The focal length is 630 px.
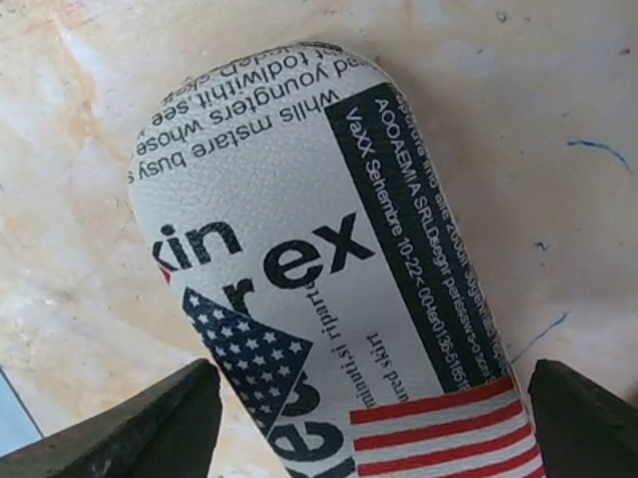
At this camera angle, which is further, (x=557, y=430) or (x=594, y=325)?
(x=594, y=325)

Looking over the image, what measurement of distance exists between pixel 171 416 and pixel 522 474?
0.089m

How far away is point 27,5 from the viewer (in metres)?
0.148

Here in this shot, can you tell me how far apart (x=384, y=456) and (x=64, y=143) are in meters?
0.107

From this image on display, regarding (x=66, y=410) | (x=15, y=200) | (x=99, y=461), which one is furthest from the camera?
(x=66, y=410)

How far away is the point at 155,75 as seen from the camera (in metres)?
0.150

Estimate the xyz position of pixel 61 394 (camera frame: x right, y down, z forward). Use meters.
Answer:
(-0.077, 0.047, 0.194)

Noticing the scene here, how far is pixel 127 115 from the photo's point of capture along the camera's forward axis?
155 millimetres

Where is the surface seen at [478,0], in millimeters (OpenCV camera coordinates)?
(34, -51, 134)

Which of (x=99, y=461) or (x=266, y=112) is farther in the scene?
(x=266, y=112)

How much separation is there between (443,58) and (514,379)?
76 millimetres

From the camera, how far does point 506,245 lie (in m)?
0.157

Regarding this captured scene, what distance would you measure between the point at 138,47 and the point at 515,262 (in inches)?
4.07

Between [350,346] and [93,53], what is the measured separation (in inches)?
3.44

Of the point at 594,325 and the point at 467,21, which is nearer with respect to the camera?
the point at 467,21

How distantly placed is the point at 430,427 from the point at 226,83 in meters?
0.086

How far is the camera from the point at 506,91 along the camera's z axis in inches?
5.56

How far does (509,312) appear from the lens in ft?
0.541

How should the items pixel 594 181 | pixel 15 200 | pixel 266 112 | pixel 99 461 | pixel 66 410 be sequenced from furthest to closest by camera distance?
1. pixel 66 410
2. pixel 15 200
3. pixel 594 181
4. pixel 266 112
5. pixel 99 461

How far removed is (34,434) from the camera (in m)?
0.203

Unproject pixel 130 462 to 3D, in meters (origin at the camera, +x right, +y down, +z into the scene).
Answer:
(-0.028, 0.034, 0.096)

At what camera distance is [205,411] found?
13.6 cm

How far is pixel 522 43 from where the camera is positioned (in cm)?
13.7
